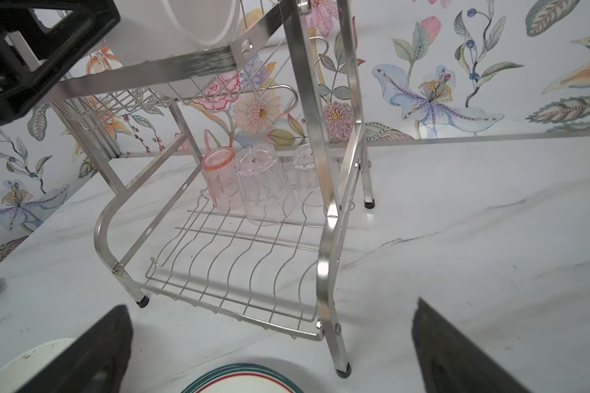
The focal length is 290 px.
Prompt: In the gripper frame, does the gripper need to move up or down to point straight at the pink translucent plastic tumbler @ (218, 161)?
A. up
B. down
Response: B

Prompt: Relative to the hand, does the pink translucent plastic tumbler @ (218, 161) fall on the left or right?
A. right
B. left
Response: B

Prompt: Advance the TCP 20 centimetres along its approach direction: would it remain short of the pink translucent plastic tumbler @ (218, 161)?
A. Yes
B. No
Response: A

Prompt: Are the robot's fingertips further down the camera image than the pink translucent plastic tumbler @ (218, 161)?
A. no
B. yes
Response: B

